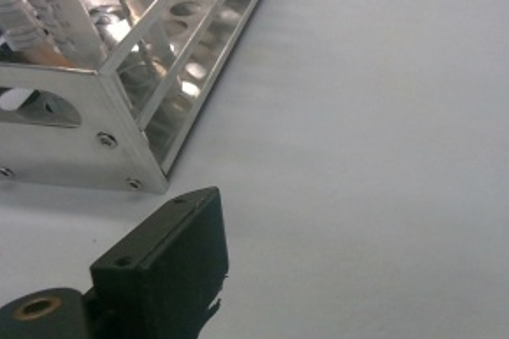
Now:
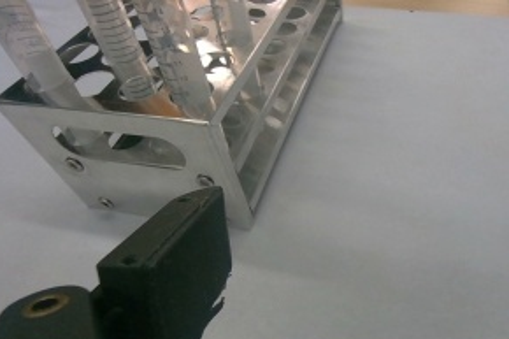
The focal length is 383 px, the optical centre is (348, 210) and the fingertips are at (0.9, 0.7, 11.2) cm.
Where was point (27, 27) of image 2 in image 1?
out of view
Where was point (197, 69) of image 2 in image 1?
[79, 14]
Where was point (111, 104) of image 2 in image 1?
out of view
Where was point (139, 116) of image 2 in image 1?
[18, 66]
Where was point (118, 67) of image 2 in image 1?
out of view
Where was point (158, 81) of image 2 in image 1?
[45, 32]
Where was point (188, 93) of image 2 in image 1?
[74, 42]
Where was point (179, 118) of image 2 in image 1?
[64, 67]
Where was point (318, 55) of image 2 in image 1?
[240, 23]
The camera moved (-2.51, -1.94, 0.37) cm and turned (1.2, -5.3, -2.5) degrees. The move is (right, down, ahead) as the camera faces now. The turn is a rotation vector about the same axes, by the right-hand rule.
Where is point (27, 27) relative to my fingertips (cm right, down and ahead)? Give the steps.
Match in image 1: out of view, so can't triangulate
Depth ≈ 15.3 cm
Right of the camera ≈ -13.0 cm
Down from the camera ≈ -7.4 cm
From the fingertips = (right, down, depth) - fingertips = (-13.0, -7.4, 15.3) - (0.9, 0.7, 11.2) = (-13.9, -8.1, 4.1) cm
Is that point where the fingertips would close? no
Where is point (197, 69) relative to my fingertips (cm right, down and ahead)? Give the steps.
Match in image 1: (79, 14)
Lens distortion: small
With the camera's turn undone = (79, 14) rotated by (-1.2, 5.3, 2.5) degrees = (139, 25)
Shift in x = 139 - 197 = -58 px
Pixels from centre = 139 - 348 = -209 px
Depth = (focal length · move right - pixels from centre · move ahead) / shift = (383 · (-2.51) - (-209) · 0.37) / (-58) = (-961.33 - (-77.33)) / (-58) = -884 / (-58) = 15.2 cm
Right of the camera = (x - centre x) · depth / focal length = (197 - 348) · 15.2 / 383 = -6.0 cm
Down from the camera = (y - centre y) · depth / focal length = (69 - 210) · 15.2 / 383 = -5.6 cm
From the fingertips = (right, down, depth) - fingertips = (-6.0, -5.6, 15.2) - (0.9, 0.7, 11.2) = (-6.9, -6.3, 4.0) cm
Is that point where the fingertips would close? no
